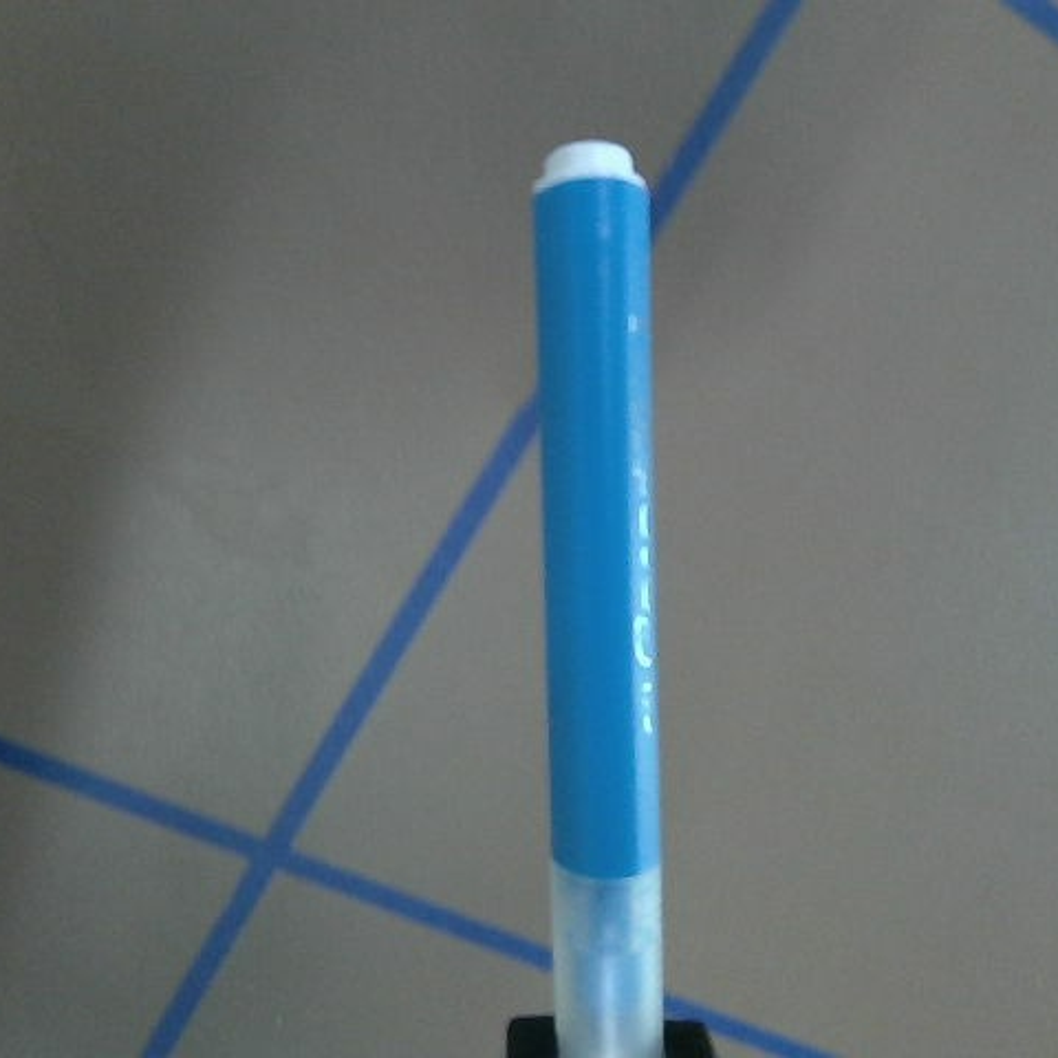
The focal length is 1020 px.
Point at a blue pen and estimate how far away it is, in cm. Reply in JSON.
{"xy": [589, 197], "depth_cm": 12.3}
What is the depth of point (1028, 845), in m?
0.436
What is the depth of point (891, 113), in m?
0.349
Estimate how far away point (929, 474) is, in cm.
38.6
